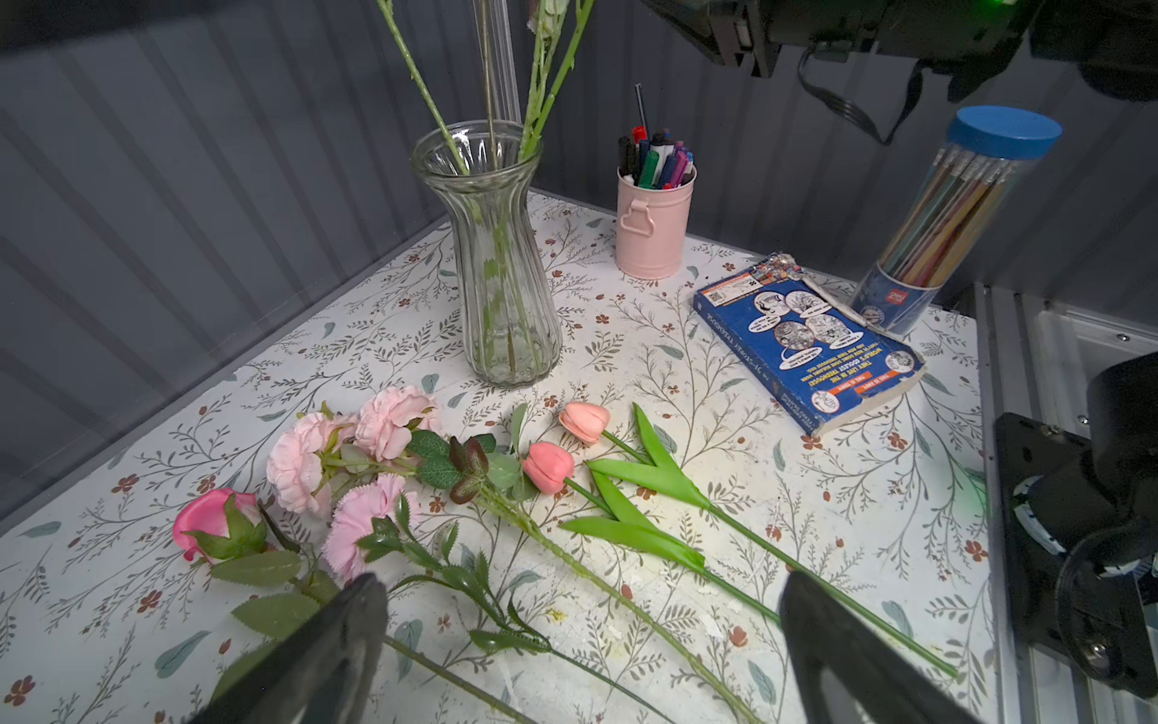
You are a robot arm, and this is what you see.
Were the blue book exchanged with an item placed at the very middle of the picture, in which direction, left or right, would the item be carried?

right

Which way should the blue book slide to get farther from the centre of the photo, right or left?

right

